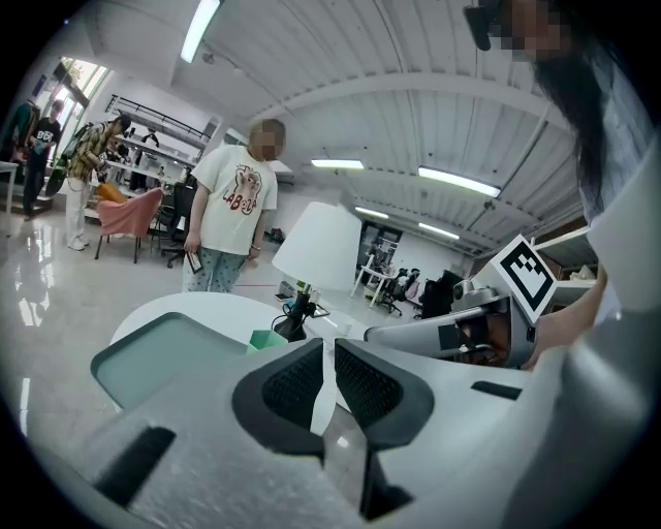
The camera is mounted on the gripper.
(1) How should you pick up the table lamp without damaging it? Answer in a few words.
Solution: Grip the base, not the shade
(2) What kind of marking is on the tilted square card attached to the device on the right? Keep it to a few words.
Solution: A black-and-white fiducial marker pattern
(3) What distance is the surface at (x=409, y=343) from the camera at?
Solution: 11 cm.
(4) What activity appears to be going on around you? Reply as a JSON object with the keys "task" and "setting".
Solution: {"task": "operating a gripper at a table with a tray and a lamp", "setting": "open indoor workspace"}
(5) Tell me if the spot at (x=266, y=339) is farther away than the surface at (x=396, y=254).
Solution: No.
